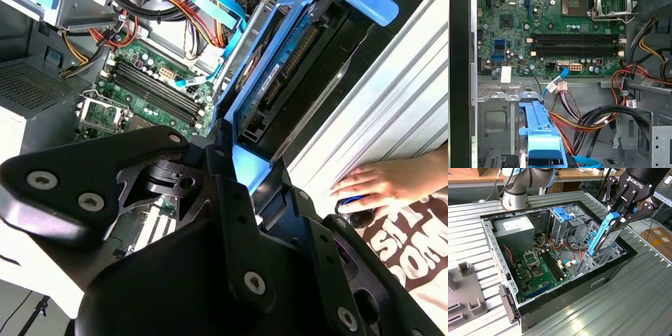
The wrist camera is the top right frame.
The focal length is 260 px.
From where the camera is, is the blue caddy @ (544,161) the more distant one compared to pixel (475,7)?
nope

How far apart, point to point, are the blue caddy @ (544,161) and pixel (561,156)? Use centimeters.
0.9cm

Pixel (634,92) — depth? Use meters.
0.423m

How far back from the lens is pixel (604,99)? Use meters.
0.457m

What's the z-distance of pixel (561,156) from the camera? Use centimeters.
13.6cm

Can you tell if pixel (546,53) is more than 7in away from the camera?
yep

